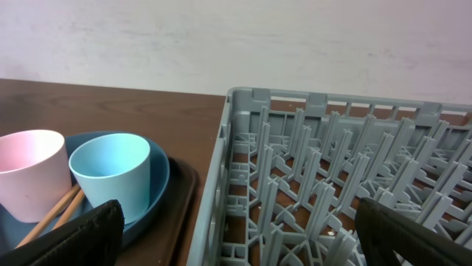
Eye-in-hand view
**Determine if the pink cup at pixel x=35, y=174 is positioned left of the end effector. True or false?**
true

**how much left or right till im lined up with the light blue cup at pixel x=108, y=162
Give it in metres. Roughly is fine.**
0.15 m left

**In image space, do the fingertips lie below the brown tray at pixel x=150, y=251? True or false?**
false

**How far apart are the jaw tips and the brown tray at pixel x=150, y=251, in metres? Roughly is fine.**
0.19 m

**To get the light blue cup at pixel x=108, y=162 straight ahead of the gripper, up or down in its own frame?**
down

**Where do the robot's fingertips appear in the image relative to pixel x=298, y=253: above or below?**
above

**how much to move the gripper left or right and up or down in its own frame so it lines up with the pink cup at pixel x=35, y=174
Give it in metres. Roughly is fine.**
0.19 m left, then 0.06 m down

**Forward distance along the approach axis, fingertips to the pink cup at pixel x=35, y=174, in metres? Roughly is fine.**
0.12 m

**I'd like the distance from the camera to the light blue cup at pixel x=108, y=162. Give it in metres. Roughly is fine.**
0.28 m

